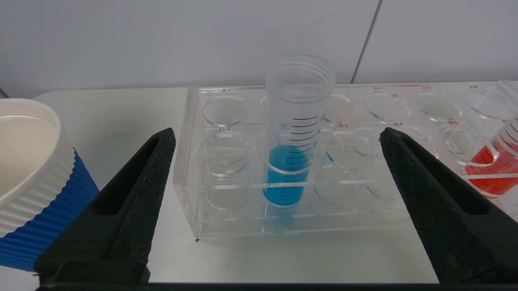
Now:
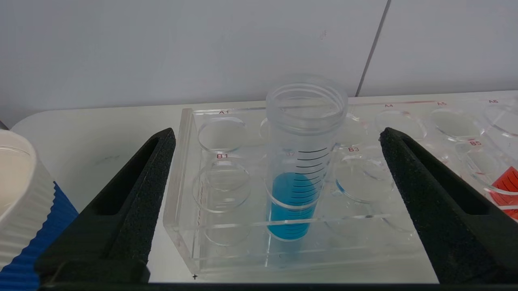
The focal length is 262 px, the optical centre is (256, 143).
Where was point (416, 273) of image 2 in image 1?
[397, 242]
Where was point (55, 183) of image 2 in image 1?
[74, 150]
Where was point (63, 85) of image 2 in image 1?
[72, 65]
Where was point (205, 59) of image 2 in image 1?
[208, 43]
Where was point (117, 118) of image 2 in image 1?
[122, 98]
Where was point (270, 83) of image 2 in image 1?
[269, 68]
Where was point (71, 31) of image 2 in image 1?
[81, 13]
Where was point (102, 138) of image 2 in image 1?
[108, 117]
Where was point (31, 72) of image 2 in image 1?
[41, 52]
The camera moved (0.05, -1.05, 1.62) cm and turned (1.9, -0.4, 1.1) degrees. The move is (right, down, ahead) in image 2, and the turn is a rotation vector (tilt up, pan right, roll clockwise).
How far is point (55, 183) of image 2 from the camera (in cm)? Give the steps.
Same point in image 1: (74, 150)
Lens distortion: small
Without the rotation = (74, 150) rotated by (-1.9, 0.4, -1.1) degrees = (77, 162)
Disparity in x = 77 − 55 = 22 px
Pixels from centre = 77 − 256 = -179 px
Depth = (focal length × move right − pixels from centre × move ahead) / disparity = (262 × 0.05 − (-179) × 1.62) / 22 = (13.1 − (-289.98)) / 22 = 303.08 / 22 = 13.8 cm
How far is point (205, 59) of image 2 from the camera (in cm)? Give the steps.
Same point in image 1: (208, 43)
Lens distortion: small
Without the rotation = (208, 43) rotated by (-1.9, 0.4, -1.1) degrees = (209, 54)
Disparity in y = 54 − 59 = -5 px, too small to triangulate
Estimated depth ≈ 25.8 cm
